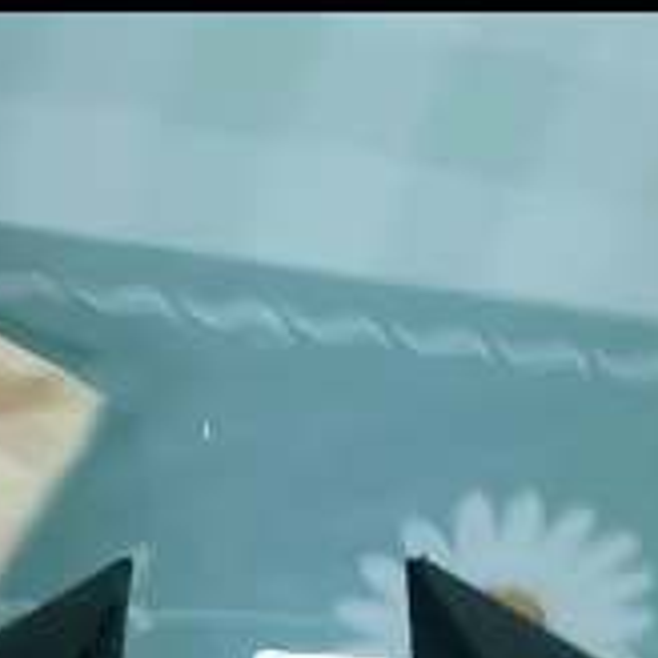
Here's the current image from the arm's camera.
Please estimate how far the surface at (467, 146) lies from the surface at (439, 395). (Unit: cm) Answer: 8.2 cm.
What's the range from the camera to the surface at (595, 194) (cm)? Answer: 31.0 cm.
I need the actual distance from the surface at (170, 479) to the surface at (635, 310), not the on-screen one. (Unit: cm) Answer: 16.8 cm.
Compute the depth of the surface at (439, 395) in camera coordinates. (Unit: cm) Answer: 31.7 cm.
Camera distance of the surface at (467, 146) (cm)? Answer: 30.0 cm.
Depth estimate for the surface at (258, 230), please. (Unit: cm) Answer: 29.5 cm.
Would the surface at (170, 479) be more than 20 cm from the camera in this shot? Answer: Yes.
